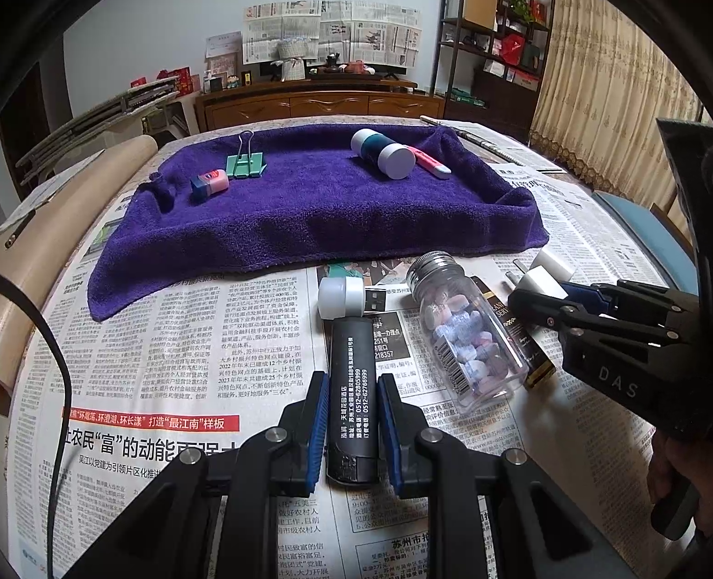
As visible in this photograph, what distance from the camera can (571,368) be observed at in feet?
0.286

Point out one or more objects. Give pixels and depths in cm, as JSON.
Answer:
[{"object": "newspaper", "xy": [172, 340], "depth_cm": 13.6}, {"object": "black tube", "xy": [353, 395], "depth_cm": 11.0}]

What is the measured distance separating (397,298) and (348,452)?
96 millimetres

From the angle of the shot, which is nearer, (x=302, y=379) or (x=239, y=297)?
(x=302, y=379)

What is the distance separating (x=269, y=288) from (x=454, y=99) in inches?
98.13

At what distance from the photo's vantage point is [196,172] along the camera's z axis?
0.875 ft

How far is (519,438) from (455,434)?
0.120 ft

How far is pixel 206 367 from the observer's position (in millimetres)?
128

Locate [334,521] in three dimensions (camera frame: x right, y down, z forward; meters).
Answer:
(-0.008, 0.092, 0.084)

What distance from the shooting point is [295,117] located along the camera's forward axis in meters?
1.721

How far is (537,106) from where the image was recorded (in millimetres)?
1869

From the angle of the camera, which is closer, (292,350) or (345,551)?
(345,551)

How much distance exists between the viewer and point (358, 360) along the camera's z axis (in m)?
0.123

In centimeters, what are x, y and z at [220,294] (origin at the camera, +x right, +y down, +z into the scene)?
(-8.4, 0.2, 16.0)

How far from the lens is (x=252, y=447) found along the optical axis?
0.065 meters

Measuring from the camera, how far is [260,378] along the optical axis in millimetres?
127

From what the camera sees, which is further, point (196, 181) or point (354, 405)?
point (196, 181)

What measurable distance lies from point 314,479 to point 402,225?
5.86 inches
